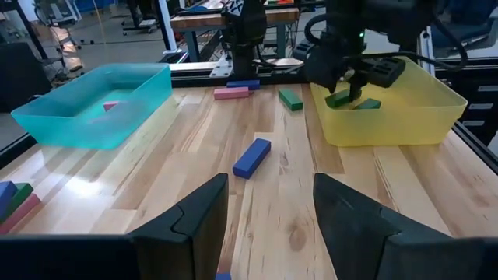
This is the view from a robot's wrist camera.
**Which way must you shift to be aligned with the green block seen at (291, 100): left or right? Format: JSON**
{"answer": "right"}

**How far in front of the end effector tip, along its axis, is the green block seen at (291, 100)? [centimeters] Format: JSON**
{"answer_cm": 39.5}

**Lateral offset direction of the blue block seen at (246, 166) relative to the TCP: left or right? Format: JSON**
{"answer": "left"}

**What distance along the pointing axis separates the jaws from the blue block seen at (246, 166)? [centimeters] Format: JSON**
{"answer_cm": 21.7}

